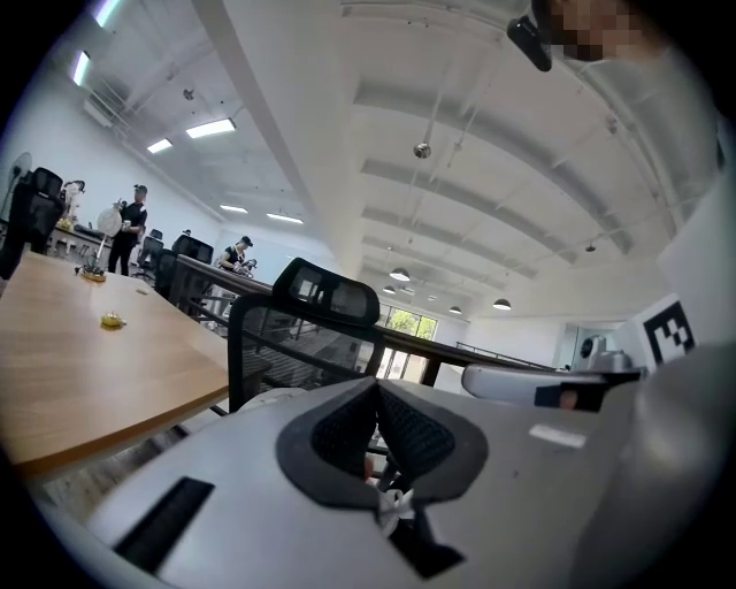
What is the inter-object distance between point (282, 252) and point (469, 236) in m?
5.37

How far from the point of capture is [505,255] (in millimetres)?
4214

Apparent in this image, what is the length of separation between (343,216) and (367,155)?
128.6 cm

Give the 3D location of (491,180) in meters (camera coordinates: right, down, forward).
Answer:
(2.130, -1.995, 2.380)

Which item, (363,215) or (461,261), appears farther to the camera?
(461,261)

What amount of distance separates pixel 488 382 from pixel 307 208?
266.3 centimetres

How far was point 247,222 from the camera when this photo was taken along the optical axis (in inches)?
189.96

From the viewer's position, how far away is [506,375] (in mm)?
107

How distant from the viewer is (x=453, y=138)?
192.6cm

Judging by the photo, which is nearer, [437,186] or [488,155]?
[488,155]

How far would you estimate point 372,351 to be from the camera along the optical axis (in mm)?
643

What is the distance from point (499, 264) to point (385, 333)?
533.8cm

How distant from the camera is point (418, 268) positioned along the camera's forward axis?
19.283ft

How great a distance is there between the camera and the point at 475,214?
10.640ft

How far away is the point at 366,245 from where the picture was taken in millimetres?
5607

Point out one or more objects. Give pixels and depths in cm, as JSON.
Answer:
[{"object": "chair", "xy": [329, 293], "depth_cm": 57.9}]

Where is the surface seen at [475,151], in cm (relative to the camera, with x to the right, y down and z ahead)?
(161.3, -218.6, 199.1)

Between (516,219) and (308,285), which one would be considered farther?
(516,219)
